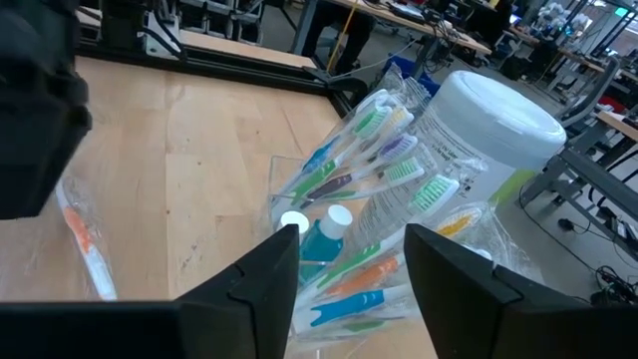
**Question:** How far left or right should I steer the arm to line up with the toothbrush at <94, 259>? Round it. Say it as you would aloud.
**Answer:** left eight inches

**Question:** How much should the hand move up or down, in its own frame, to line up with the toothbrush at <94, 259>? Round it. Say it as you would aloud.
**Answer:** down four inches

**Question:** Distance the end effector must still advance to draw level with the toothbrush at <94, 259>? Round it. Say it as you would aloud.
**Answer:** five inches

